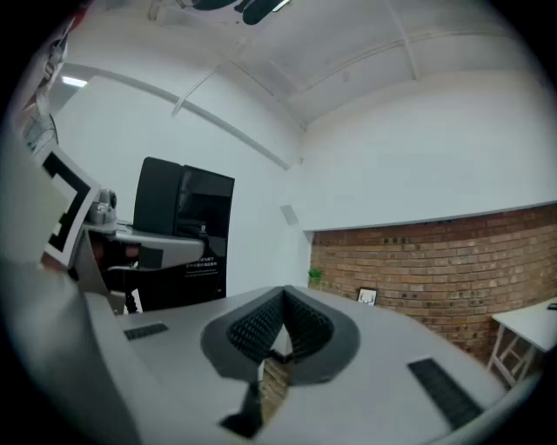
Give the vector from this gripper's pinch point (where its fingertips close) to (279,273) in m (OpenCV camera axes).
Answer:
(-0.026, 0.455, 1.090)

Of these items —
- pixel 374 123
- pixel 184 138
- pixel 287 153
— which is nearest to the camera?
pixel 184 138

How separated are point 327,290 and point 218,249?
1237 millimetres

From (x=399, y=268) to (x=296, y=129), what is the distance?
6.846 feet

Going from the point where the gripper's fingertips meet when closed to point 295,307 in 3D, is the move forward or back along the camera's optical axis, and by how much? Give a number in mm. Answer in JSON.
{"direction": "back", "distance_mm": 21}

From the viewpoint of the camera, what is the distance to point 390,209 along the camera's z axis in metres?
0.790

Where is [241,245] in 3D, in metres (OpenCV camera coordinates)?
(-0.331, 0.202, 1.003)

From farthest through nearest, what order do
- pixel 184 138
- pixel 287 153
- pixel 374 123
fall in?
pixel 287 153 → pixel 374 123 → pixel 184 138

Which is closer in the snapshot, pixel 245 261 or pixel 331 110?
pixel 245 261

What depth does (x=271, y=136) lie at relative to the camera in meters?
1.336

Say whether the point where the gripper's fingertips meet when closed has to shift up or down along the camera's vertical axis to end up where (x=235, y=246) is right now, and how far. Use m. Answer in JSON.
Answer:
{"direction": "down", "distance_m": 0.150}

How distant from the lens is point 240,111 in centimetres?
108.1

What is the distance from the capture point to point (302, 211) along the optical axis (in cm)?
131.1

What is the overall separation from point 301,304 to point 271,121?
5.939 ft

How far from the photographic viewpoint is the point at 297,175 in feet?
5.224

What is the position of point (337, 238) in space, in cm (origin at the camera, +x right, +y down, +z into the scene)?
(52.1, 17.8, 120.8)

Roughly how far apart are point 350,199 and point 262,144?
1009 millimetres

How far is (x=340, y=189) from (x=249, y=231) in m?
0.891

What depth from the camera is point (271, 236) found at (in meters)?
1.220

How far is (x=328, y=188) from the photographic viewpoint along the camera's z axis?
1.230 meters

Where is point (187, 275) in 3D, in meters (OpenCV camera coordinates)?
(-0.116, 0.067, 0.131)

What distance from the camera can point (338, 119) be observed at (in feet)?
4.480

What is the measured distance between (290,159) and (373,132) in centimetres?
95.6

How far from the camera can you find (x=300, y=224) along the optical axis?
4.411 ft

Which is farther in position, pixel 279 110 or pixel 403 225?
pixel 279 110

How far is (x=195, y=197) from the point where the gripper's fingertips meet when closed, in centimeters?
12.9
